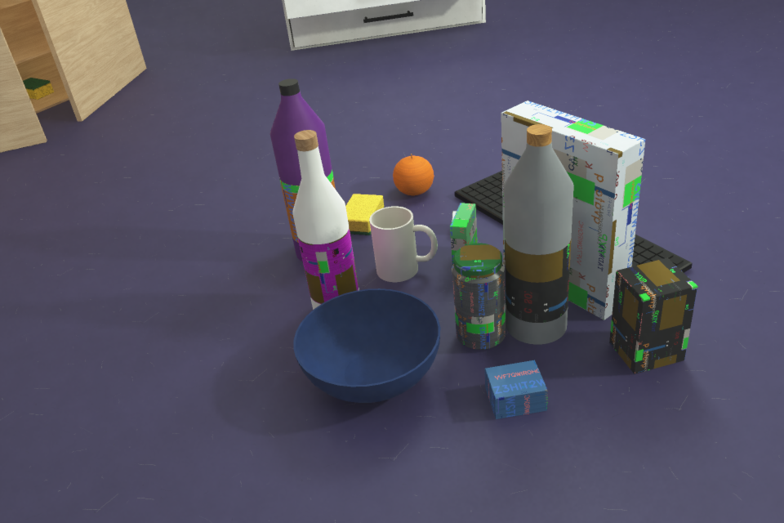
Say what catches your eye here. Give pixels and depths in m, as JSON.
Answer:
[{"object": "bottle", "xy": [537, 242], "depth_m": 0.918}, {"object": "mug", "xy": [398, 243], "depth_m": 1.131}]

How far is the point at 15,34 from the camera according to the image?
2.074 meters

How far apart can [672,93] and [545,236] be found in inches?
37.38

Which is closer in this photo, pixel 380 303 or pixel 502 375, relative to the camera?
pixel 502 375

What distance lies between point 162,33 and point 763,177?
79.34 inches

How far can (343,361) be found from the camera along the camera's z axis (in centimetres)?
102.1

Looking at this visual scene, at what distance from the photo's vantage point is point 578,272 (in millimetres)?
1043

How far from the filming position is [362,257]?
124.4cm

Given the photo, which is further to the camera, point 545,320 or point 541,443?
point 545,320

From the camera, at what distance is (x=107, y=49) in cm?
200.3

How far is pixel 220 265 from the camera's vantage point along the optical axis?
1266 mm

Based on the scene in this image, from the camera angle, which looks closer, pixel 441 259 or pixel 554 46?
pixel 441 259

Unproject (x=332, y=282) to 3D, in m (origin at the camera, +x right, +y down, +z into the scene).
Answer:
(-0.087, 0.031, 1.052)

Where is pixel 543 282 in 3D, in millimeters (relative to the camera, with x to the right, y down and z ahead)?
(202, 28, 954)

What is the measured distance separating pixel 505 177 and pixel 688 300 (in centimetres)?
32.2

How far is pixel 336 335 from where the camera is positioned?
1.038m

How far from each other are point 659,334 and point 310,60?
1.494m

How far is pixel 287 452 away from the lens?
903mm
